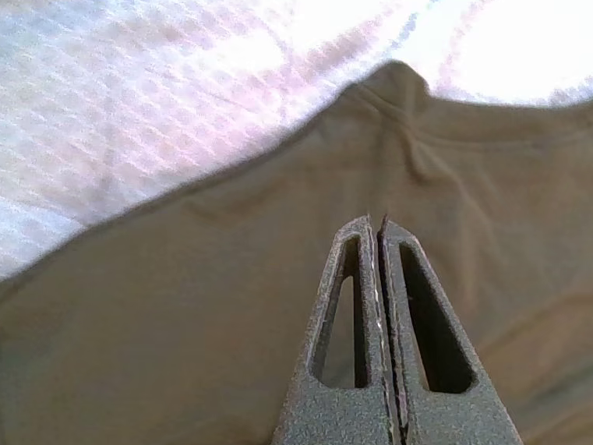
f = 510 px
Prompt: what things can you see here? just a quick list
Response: brown fabric, pale patterned cloth, gripper jaws

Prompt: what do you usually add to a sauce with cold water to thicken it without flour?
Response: cornstarch

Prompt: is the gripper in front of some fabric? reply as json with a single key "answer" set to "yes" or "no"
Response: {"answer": "yes"}

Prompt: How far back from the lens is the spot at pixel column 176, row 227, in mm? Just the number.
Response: 179

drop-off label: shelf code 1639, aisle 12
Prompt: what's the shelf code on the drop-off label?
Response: the shelf code is 1639.

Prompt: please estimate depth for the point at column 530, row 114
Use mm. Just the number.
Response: 240

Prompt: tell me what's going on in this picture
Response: a dark gripper with two pointed jaws is held over a piece of brown fabric, with its tips close together. the fabric has some folds and a seam, and it's lying on a pale cloth with a faint pinkish pattern. the light is very bright toward the top.

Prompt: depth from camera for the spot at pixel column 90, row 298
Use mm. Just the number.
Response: 167

